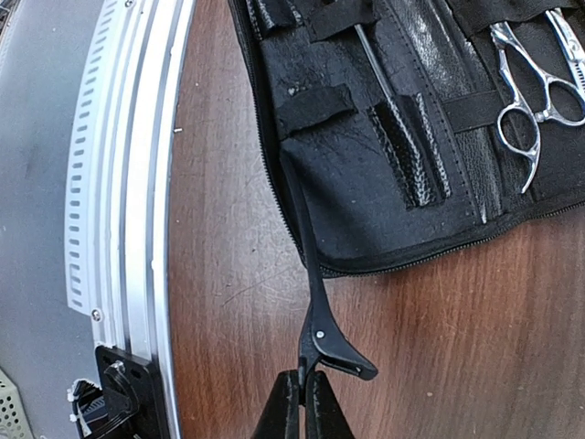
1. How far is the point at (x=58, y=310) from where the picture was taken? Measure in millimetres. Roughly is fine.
around 233 millimetres
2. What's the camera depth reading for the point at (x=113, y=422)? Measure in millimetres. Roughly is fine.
around 195 millimetres
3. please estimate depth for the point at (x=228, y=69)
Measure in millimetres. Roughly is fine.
around 178 millimetres
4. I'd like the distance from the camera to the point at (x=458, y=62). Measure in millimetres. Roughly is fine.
around 129 millimetres
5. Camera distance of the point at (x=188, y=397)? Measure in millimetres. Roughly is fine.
around 187 millimetres
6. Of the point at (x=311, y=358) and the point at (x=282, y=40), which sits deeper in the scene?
the point at (x=282, y=40)
